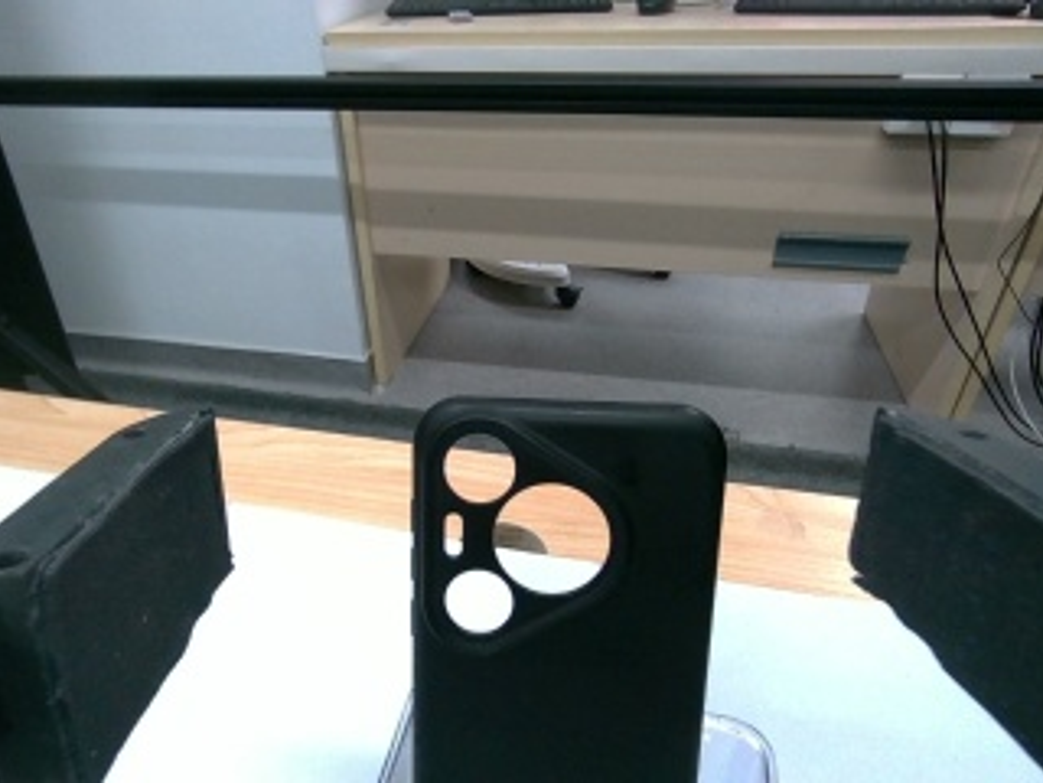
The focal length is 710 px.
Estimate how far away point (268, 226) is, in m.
1.454
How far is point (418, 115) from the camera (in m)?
1.290
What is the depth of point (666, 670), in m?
0.182
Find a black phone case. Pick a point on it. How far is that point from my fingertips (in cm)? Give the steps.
Where the fingertips would meet: pixel (529, 432), depth ≈ 11.2 cm
Black phone case: pixel (558, 696), depth ≈ 18.3 cm
Ahead = object depth − fingertip depth = 18.3 − 11.2 = 7.1 cm
Right of the fingertips ≈ 1.3 cm
Down from the fingertips ≈ 7.2 cm
Total distance = √(ahead² + right² + down²) = √(7.1² + 1.3² + 7.2²) = 10.2 cm
